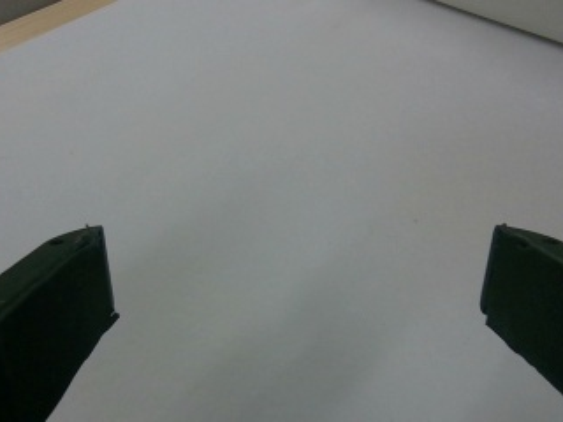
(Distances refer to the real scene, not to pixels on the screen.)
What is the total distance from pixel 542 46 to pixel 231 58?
0.252 meters

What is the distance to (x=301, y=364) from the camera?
17.1 centimetres

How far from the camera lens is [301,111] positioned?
0.897ft

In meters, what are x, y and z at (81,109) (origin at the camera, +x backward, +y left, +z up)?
(-0.275, 0.148, 0.075)

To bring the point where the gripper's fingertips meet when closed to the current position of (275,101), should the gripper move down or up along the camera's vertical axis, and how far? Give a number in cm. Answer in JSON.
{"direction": "up", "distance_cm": 8.8}

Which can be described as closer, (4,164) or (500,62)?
(4,164)

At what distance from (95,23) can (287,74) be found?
0.648ft

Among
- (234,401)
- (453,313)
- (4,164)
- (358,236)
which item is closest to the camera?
(234,401)

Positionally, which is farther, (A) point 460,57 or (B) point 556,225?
(A) point 460,57

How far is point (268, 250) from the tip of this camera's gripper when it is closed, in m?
0.094

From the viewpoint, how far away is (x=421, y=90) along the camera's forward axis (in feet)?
0.939

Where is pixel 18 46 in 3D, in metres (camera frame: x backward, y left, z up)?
(-0.327, 0.233, 0.146)

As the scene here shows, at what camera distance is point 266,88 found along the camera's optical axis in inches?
11.39

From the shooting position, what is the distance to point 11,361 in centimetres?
5.9

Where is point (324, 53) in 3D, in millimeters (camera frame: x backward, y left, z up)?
(-317, -35, 130)

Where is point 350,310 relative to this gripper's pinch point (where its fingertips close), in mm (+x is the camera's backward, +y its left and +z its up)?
(-73, -29, -41)

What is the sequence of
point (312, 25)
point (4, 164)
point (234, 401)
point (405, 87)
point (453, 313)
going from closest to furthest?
point (234, 401)
point (453, 313)
point (4, 164)
point (405, 87)
point (312, 25)

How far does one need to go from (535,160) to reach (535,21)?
0.448 feet

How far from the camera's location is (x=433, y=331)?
0.181 m

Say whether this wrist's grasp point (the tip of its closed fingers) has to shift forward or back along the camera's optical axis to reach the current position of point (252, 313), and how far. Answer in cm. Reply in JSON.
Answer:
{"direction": "forward", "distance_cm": 7.1}

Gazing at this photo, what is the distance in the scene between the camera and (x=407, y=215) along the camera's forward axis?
22.0 centimetres

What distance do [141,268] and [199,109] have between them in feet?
0.424

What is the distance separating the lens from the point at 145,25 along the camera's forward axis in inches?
13.61

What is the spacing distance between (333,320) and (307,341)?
17 mm

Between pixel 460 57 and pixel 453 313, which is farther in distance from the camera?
pixel 460 57

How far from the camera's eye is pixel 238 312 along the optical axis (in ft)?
0.609

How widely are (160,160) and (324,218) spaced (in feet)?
0.369
